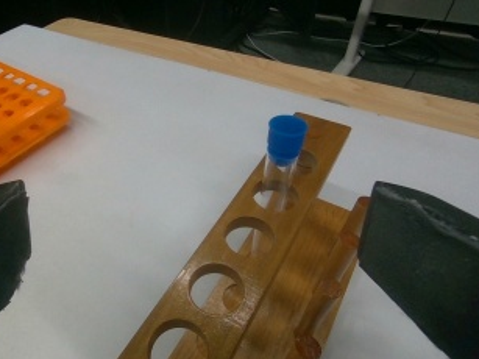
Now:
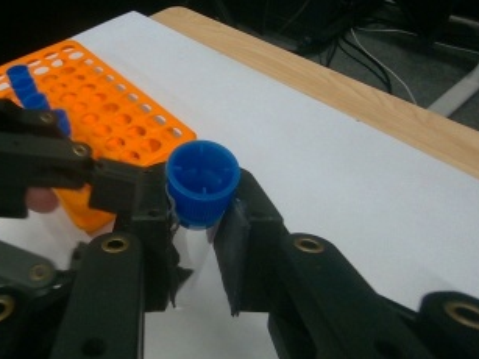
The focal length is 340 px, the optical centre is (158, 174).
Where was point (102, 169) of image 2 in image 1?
moved
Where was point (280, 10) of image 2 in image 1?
[179, 25]
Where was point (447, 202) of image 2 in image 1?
[271, 111]
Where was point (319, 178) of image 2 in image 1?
[176, 114]
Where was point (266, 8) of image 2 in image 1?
[167, 25]
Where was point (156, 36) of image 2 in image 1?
[43, 39]
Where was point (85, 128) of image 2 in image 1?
out of view
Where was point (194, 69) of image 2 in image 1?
[75, 58]
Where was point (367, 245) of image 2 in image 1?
[211, 150]
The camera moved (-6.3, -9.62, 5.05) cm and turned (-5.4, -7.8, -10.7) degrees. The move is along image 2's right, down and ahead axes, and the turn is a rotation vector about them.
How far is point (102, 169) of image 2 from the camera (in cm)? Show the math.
Match in image 1: it moved, so can't triangulate
Estimated depth ≈ 13.1 cm
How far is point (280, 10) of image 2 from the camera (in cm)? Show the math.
Match in image 1: (179, 25)
Lens distortion: small
Without the rotation = (179, 25) rotated by (5.4, 7.8, 10.7) degrees = (261, -7)
Disparity in x = 261 - 280 = -19 px
Pixels from centre = 261 - 158 = 103 px
Depth = (focal length · move right - pixels from centre · move ahead) / disparity = (340 · (-6.3) - 103 · 5.05) / (-19) = (-2142 - 520.15) / (-19) = -2662.15 / (-19) = 140.1 cm
